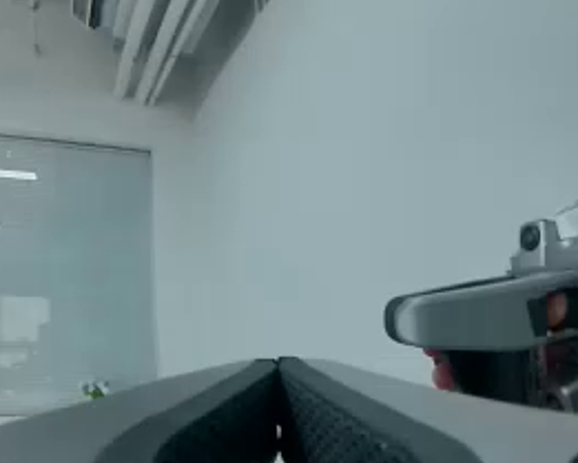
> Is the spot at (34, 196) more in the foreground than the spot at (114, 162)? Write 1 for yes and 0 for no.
1
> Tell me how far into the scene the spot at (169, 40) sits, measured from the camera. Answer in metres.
1.73
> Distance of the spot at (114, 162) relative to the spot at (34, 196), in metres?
0.56
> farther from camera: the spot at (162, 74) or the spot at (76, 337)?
spot at (162, 74)
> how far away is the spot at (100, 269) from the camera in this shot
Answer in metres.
1.90
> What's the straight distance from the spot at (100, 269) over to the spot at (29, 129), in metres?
1.03
